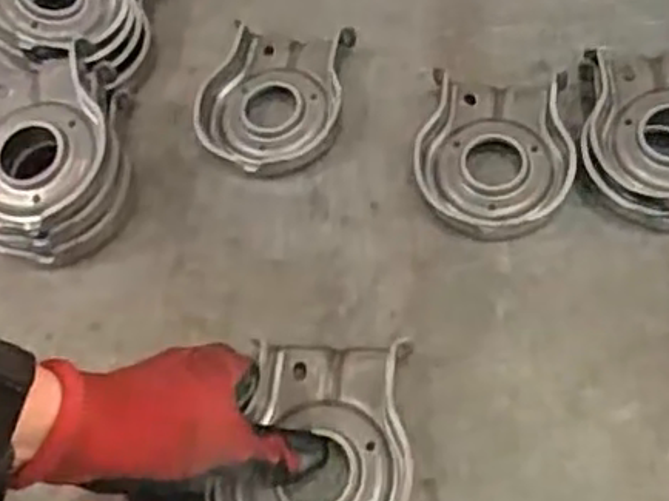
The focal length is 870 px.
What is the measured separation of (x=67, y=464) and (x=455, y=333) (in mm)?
232

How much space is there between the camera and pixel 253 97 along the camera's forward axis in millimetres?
637

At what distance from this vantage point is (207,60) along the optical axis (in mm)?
668

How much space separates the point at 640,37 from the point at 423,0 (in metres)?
0.172

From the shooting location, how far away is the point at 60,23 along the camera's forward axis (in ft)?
2.073

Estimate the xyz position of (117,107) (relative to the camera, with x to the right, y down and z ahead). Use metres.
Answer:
(-0.152, -0.103, 0.627)

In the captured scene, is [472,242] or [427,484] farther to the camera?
[472,242]

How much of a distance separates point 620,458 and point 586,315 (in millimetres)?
85

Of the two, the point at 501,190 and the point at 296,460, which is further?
the point at 501,190

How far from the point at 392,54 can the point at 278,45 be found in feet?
0.290

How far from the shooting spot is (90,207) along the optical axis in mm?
568

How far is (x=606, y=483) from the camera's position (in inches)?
18.82

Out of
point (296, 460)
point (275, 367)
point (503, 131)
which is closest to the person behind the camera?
point (296, 460)

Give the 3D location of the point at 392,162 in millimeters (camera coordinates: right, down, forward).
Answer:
(40, -60, 589)

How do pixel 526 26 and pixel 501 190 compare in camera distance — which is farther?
pixel 526 26

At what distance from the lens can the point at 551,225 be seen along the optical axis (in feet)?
1.829

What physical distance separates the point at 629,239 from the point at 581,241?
30 millimetres

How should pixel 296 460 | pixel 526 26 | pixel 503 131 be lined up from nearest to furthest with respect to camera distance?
pixel 296 460 → pixel 503 131 → pixel 526 26

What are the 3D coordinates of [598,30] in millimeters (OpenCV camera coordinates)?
(201, -166, 632)

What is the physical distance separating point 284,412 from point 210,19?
13.59 inches

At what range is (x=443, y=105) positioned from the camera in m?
0.589

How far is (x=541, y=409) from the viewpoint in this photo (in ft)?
1.662

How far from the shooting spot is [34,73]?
24.41 inches
